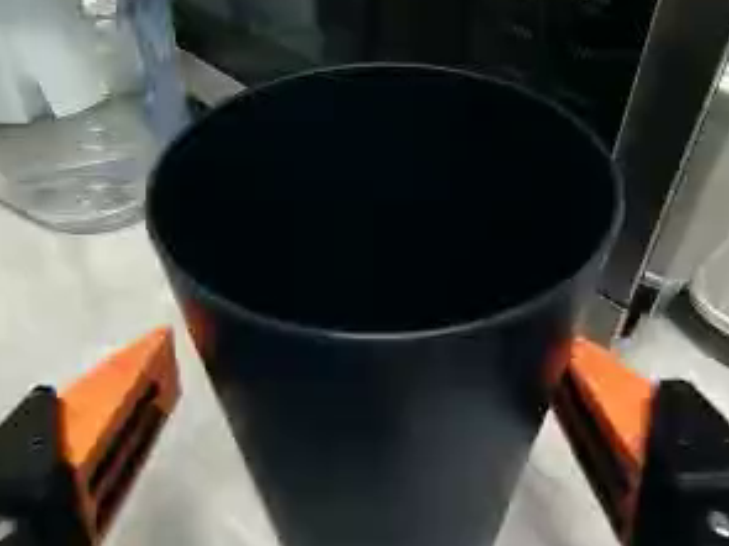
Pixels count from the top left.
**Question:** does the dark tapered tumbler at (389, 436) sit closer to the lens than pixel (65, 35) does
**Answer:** yes

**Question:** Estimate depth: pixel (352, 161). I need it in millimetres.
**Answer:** about 157 mm

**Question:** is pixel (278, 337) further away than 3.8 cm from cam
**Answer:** yes

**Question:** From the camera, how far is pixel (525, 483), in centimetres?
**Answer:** about 24.1 cm

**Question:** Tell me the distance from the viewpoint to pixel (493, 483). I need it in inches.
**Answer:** about 5.0 in

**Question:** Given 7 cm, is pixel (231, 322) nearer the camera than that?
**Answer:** no

